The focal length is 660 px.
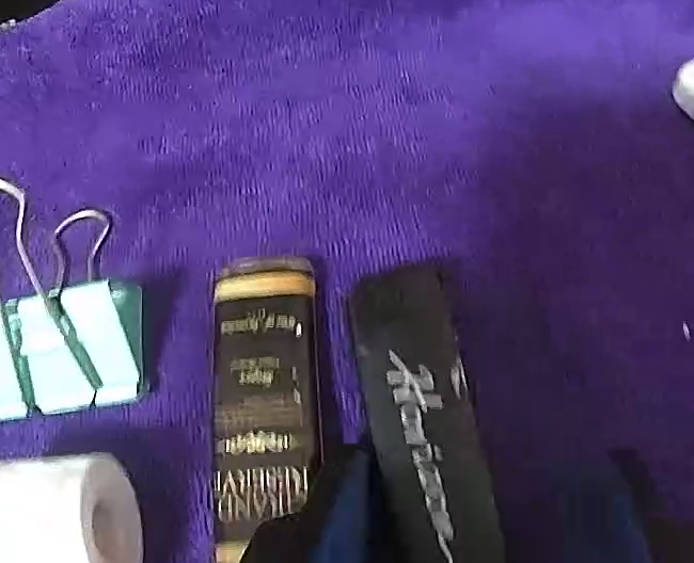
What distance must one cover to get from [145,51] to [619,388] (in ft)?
0.477

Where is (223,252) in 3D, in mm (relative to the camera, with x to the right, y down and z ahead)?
(-30, -7, 154)

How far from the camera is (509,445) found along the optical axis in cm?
12.5

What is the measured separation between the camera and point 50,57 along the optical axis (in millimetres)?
160

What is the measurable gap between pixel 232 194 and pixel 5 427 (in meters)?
0.081

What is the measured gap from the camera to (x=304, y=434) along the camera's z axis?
0.402 ft

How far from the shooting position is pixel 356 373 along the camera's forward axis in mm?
136

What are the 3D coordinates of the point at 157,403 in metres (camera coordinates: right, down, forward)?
(-0.043, 0.026, 0.139)

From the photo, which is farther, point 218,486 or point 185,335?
point 185,335

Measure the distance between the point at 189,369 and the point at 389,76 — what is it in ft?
0.301

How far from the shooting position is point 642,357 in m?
0.129

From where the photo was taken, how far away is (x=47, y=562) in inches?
4.03

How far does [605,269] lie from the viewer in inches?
5.51

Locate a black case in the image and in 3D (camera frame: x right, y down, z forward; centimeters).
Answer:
(428, 465), at (1.4, 3.3, 11.5)

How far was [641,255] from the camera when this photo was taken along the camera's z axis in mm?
140

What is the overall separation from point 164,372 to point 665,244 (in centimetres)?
11.9

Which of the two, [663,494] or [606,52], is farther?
[606,52]
